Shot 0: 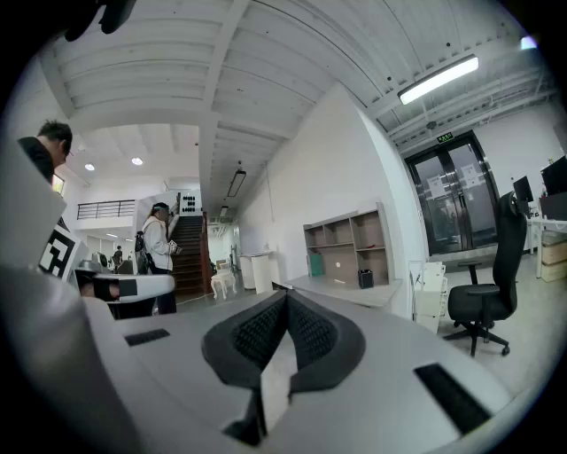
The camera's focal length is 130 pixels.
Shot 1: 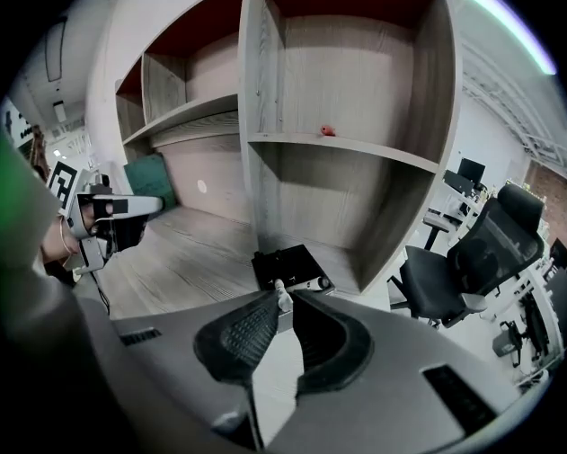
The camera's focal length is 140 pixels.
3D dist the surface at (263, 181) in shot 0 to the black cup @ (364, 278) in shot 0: 259 cm
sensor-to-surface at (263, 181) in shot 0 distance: 279 cm
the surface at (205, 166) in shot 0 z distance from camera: 210 cm
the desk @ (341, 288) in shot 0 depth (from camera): 95 cm
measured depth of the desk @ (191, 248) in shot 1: 36 cm
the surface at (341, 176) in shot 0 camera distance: 123 cm
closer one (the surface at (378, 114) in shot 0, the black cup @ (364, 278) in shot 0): the black cup @ (364, 278) in shot 0
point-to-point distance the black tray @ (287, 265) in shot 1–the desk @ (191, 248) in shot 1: 32 cm
